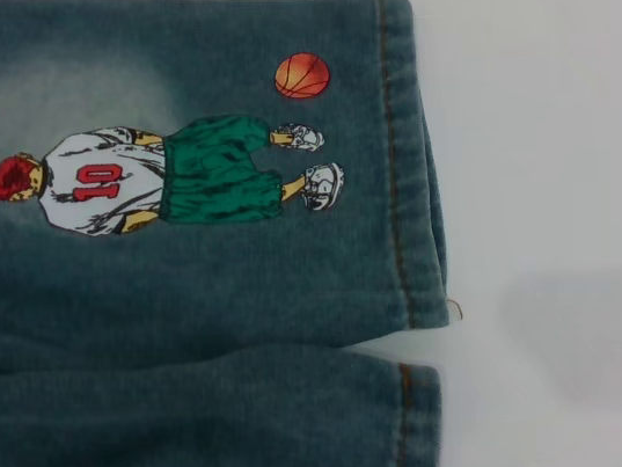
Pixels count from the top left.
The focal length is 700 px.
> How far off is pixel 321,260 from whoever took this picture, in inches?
Approx. 11.8 in.
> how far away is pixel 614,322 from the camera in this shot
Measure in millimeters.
Approx. 279 mm.
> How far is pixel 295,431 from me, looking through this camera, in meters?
Approx. 0.262 m.
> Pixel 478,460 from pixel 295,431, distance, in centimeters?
Approx. 6.9 cm.
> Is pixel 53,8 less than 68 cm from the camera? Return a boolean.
True
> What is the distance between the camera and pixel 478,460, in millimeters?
Approx. 261 mm.
